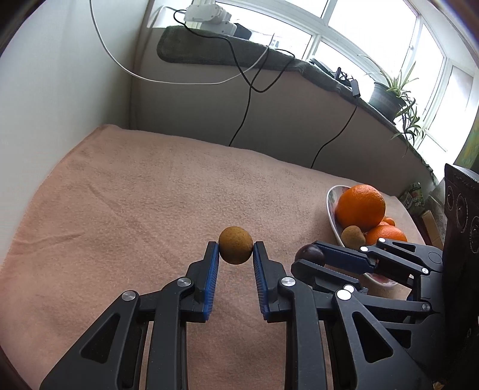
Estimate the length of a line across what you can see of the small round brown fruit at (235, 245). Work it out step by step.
Real size ~ 2.7 cm
Edge pixels: (233, 225), (238, 264)
Size in pixels = sqrt((238 - 233)**2 + (264 - 225)**2) = 39 px
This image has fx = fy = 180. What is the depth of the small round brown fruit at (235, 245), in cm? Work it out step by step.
Depth = focal length * real size / size in pixels = 180 * 2.7 / 39 = 12.5 cm
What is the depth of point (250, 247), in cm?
12.1
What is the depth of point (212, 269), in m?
0.09
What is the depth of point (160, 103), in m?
0.35
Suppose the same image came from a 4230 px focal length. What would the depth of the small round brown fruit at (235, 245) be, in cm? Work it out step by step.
Depth = focal length * real size / size in pixels = 4230 * 2.7 / 39 = 292.8 cm
